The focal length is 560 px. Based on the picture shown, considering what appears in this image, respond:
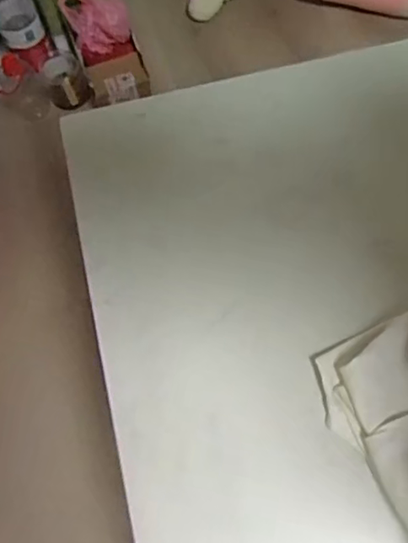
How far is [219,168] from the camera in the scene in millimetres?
646

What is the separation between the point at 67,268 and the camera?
1.109 m

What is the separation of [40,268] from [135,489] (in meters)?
0.650

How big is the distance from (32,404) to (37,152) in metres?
0.516

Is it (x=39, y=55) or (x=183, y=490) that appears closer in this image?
(x=183, y=490)

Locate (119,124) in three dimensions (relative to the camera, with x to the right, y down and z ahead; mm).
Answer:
(-99, -174, 658)

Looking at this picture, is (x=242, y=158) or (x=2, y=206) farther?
(x=2, y=206)

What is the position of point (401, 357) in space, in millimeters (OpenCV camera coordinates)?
(188, 81, 526)

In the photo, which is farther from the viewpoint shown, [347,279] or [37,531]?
[37,531]

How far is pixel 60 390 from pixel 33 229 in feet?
1.025

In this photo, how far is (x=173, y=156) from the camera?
0.652 metres

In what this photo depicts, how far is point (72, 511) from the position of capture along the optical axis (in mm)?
1051

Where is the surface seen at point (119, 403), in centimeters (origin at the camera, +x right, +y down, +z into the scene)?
(-8.1, 12.8, 55.7)

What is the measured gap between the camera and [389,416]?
0.517m

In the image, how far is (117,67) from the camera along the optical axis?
110.0cm

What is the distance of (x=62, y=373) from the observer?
111.6 centimetres

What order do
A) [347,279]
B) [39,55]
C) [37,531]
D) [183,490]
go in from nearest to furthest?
[183,490], [347,279], [37,531], [39,55]

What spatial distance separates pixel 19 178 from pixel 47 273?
10.21 inches

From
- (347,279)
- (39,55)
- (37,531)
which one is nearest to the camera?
(347,279)

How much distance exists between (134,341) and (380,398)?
249 mm

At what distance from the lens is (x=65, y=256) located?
1.104 metres

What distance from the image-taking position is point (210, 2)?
1.249 meters

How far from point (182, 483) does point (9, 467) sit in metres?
0.625
